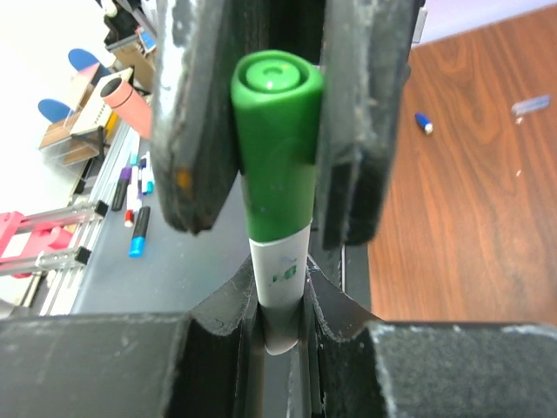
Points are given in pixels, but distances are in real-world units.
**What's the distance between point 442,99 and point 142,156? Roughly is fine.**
~62 cm.

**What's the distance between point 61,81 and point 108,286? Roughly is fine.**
~224 cm.

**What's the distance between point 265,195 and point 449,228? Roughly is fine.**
~42 cm.

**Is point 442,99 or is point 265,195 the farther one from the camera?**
Point 442,99.

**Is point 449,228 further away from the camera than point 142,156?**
Nope.

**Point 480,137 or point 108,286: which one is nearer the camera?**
Point 480,137.

